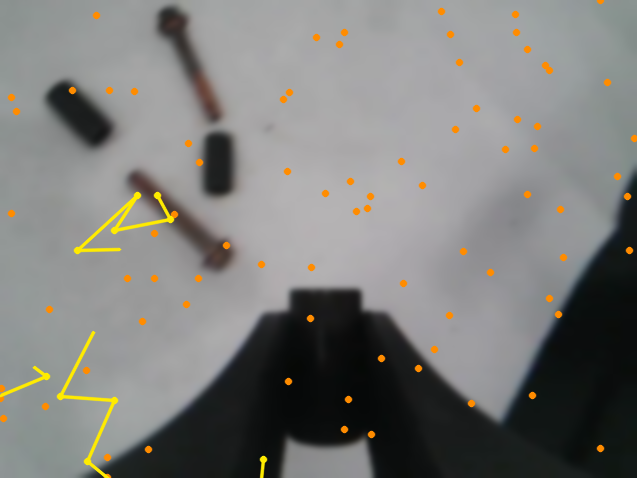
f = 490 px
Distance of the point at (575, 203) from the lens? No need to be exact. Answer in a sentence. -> The distance from the camera to the point at (575, 203) is 467 mm.
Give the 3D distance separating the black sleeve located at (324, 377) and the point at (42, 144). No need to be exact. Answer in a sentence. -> The estimated distance from the point at (42, 144) to the black sleeve located at (324, 377) is 280 mm.
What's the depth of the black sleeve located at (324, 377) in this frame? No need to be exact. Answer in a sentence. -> Seen from the camera, the black sleeve located at (324, 377) lies at a depth of 105 mm.
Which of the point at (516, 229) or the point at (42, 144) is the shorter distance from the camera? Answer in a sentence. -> Comparing the point at (516, 229) and the point at (42, 144), the smaller distance from the camera belongs to the point at (42, 144).
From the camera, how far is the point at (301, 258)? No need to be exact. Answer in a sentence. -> The point at (301, 258) has a depth from the camera of 341 mm.
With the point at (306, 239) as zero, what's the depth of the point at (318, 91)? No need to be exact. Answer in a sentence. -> With the point at (306, 239) set to zero depth, the point at (318, 91) sits at 57 mm.
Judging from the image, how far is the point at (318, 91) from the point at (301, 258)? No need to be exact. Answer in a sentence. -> The vector from the point at (318, 91) to the point at (301, 258) has a length of 148 mm.
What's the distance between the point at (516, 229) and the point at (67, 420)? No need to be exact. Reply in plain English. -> Straight-line distance, the point at (516, 229) to the point at (67, 420): 356 mm.
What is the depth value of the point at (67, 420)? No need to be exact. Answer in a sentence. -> The camera sees the point at (67, 420) at a depth of 256 mm.
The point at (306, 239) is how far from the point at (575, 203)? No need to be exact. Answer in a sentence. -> Taking depth into account, the point at (575, 203) and the point at (306, 239) are 279 mm apart.
